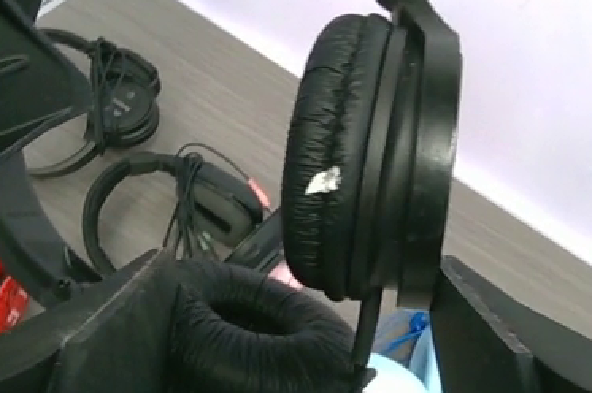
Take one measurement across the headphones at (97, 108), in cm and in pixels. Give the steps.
Real span ~ 12.6 cm
Edges: (93, 159), (103, 38)
Span in pixels = sqrt((103 - 93)**2 + (159 - 38)**2) = 121 px
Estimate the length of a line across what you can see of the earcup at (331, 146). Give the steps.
Real span ~ 6.5 cm
Edges: (315, 288), (346, 15)
Span in pixels = sqrt((346 - 315)**2 + (288 - 15)**2) = 275 px
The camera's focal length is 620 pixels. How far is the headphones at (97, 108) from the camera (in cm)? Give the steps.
Depth = focal length * real span / span in pixels = 620 * 12.6 / 121 = 64.6 cm
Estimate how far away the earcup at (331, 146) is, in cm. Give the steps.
Depth = focal length * real span / span in pixels = 620 * 6.5 / 275 = 14.7 cm
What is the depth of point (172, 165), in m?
0.597
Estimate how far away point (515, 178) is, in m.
0.732
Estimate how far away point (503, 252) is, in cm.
71.9
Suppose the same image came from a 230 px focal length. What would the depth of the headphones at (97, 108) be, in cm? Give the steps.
Depth = focal length * real span / span in pixels = 230 * 12.6 / 121 = 24.0 cm
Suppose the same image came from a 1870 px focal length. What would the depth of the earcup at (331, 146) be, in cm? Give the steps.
Depth = focal length * real span / span in pixels = 1870 * 6.5 / 275 = 44.2 cm
